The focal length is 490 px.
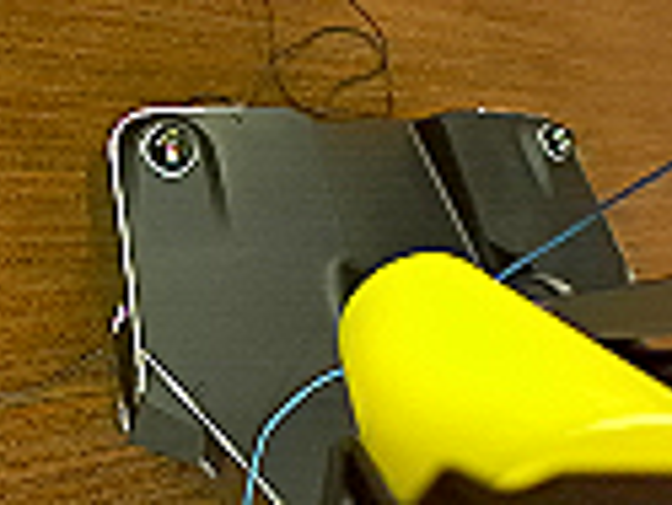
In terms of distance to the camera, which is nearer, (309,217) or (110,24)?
(309,217)

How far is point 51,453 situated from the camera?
62.4 cm

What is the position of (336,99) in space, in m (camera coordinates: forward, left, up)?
(0.877, 0.002, 0.275)

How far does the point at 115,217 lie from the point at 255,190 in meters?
0.142

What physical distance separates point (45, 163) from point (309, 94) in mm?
449

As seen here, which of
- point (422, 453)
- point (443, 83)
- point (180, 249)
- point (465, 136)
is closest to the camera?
point (422, 453)

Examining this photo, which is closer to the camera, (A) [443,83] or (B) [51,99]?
(B) [51,99]

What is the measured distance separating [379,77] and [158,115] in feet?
1.803

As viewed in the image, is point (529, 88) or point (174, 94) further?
point (529, 88)

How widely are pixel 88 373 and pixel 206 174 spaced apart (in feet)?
1.146

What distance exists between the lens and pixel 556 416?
10.0 centimetres

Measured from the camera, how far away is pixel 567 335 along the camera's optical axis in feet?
0.432

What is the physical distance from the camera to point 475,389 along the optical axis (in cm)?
11.7

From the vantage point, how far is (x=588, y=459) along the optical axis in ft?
0.301

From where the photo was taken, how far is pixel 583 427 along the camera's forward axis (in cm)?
9.5

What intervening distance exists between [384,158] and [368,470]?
55.6cm

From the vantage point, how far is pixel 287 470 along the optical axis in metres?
0.419

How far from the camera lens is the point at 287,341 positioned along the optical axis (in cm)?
46.2

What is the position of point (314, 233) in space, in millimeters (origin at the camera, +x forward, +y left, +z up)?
(516, 24, 20)

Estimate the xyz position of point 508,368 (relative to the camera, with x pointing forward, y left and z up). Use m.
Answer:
(0.119, -0.040, -0.027)

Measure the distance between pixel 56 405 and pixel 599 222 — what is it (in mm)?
772

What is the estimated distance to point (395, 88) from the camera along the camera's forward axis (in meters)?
0.950

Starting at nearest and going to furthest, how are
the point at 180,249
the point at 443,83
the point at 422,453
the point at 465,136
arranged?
the point at 422,453
the point at 180,249
the point at 465,136
the point at 443,83
